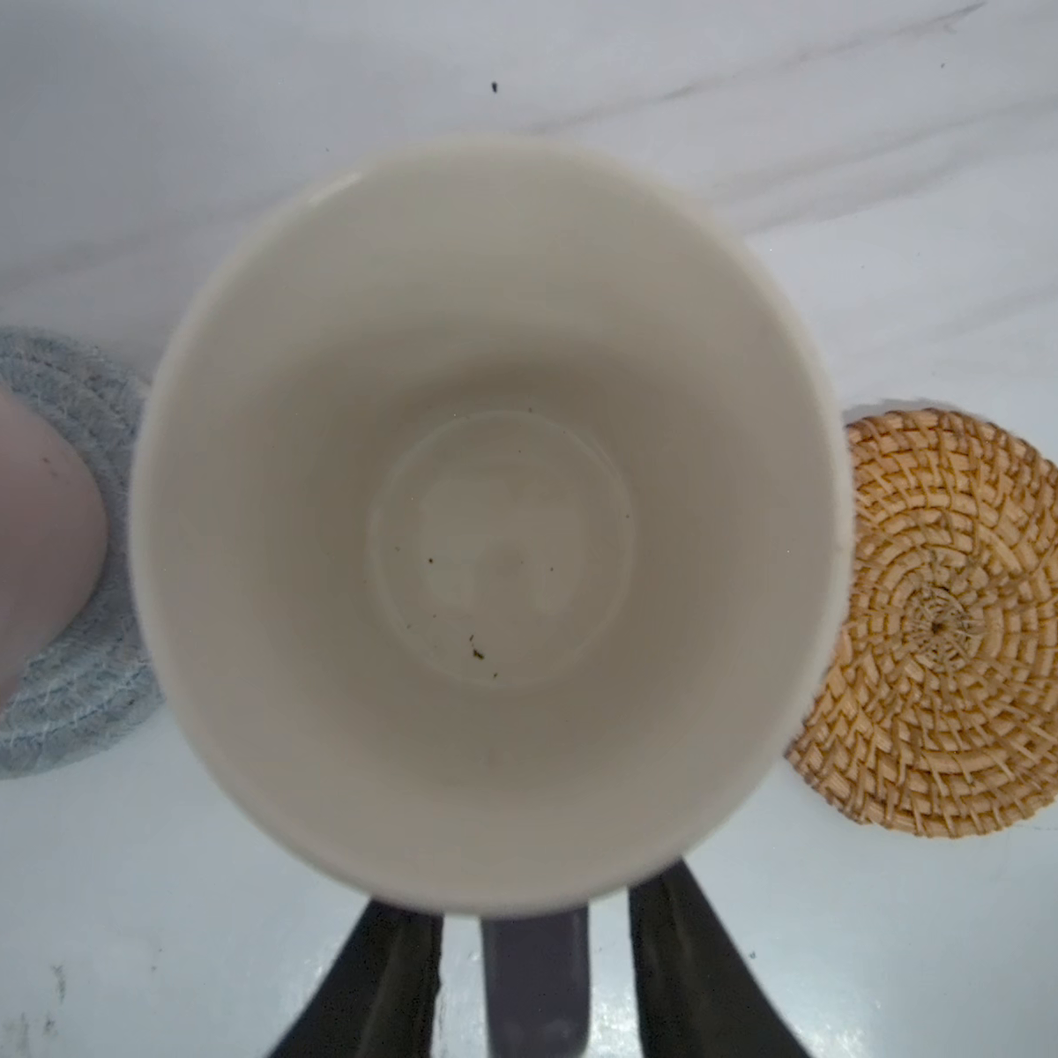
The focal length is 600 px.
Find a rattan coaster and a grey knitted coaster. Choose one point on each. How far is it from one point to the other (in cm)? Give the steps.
Rattan coaster: pixel (965, 703), depth: about 15.9 cm
Grey knitted coaster: pixel (90, 692), depth: about 14.9 cm
Offset across the image: about 22.7 cm
Depth offset = 15.9 - 14.9 = 1.0 cm
Straight-line distance = sqrt(offset across the image^2 + depth offset^2) = sqrt(22.7^2 + 1.0^2) = 22.7 cm
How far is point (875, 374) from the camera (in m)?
0.169
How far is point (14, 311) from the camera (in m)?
0.159
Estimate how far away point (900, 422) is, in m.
0.165
